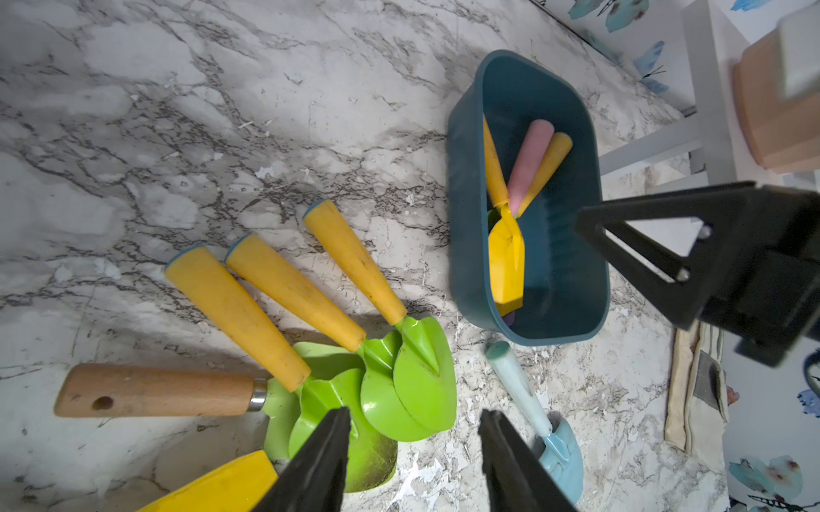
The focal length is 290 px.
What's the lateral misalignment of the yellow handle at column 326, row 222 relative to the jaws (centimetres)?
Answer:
The side offset from the fingertips to the yellow handle at column 326, row 222 works out to 6.2 centimetres to the left.
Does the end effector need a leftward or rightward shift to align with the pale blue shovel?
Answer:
To bring the tool in line with the pale blue shovel, nudge it right.
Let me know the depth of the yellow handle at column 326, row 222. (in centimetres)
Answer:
The range from the camera to the yellow handle at column 326, row 222 is 20.5 centimetres.
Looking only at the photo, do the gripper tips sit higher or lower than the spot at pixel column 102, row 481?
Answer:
The gripper tips are higher in the photo.
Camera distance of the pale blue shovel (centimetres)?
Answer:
The pale blue shovel has a depth from the camera of 30.3 centimetres.
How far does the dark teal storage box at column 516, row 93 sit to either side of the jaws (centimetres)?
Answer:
Taken left-right from the claw, the dark teal storage box is located 10.8 centimetres to the right.
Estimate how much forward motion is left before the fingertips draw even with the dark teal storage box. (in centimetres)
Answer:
The gripper's remaining advance to be level with the dark teal storage box is 27.8 centimetres.
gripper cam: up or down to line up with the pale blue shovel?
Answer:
In image space, the end effector points at the pale blue shovel after moving down.
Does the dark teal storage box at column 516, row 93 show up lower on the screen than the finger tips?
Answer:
No.
